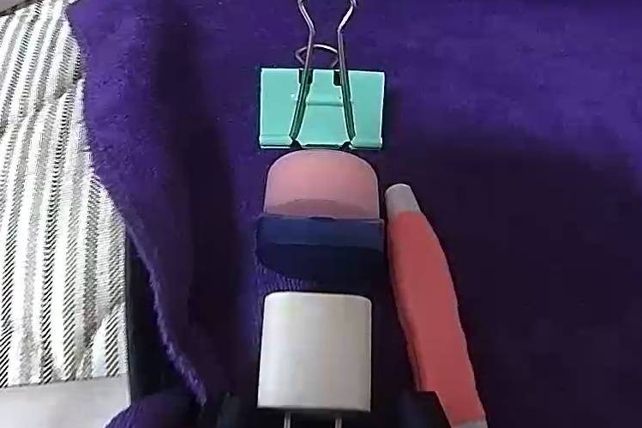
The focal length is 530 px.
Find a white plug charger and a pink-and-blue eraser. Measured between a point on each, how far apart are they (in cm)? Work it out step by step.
White plug charger: pixel (315, 356), depth ≈ 12.2 cm
Pink-and-blue eraser: pixel (321, 211), depth ≈ 14.4 cm
Gap across the image ≈ 3.6 cm
Depth gap = 14.4 - 12.2 = 2.2 cm
Distance = sqrt(gap across the image^2 + depth gap^2) = sqrt(3.6^2 + 2.2^2) = 4.2 cm
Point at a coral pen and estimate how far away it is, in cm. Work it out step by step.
Position in the image: (432, 313)
Edge pixels: (403, 328), (459, 314)
Span in the image = sqrt((459 - 403)^2 + (328 - 314)^2) = 58 px
Actual span ≈ 1.6 cm
Distance = focal length * actual span / span in the image = 530 * 1.6 / 58 = 14.6 cm
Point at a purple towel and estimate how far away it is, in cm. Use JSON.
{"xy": [545, 211], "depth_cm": 17.2}
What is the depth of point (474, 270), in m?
0.161
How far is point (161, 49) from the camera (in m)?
0.158
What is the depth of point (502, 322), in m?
0.155
